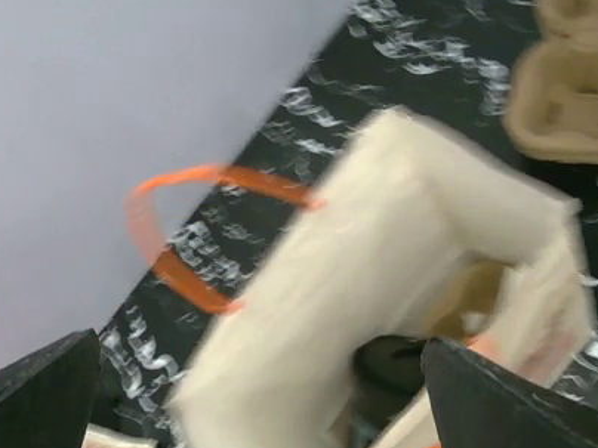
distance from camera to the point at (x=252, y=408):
36.4 centimetres
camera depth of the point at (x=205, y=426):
32.2 centimetres
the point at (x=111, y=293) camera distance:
70.0 centimetres
